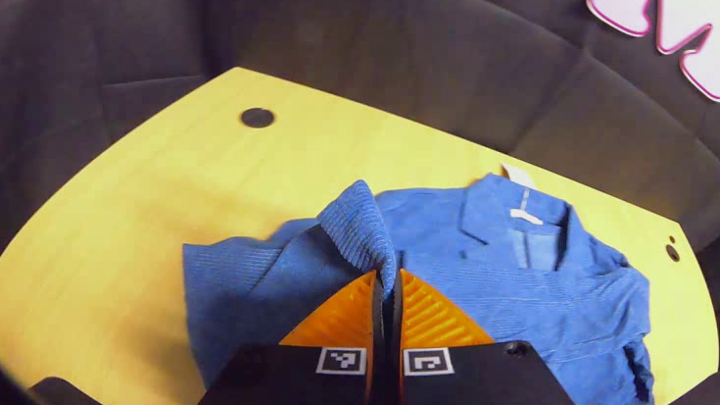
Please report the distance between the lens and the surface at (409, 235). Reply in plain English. From the lens, the surface at (409, 235) is about 313 millimeters away.
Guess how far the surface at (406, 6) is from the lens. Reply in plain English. The camera sees the surface at (406, 6) at a depth of 356 millimeters.
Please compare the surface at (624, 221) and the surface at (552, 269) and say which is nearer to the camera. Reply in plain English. Measured from the camera, the closer of the surface at (624, 221) and the surface at (552, 269) is the surface at (552, 269).
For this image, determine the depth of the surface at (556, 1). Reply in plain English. Seen from the camera, the surface at (556, 1) lies at a depth of 272 millimeters.
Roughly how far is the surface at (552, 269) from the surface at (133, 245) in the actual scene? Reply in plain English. The vector from the surface at (552, 269) to the surface at (133, 245) has a length of 456 millimeters.
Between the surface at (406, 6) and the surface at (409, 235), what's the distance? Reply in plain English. The distance from the surface at (406, 6) to the surface at (409, 235) is 352 millimeters.
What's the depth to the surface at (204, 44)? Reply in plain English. The depth of the surface at (204, 44) is 510 millimeters.
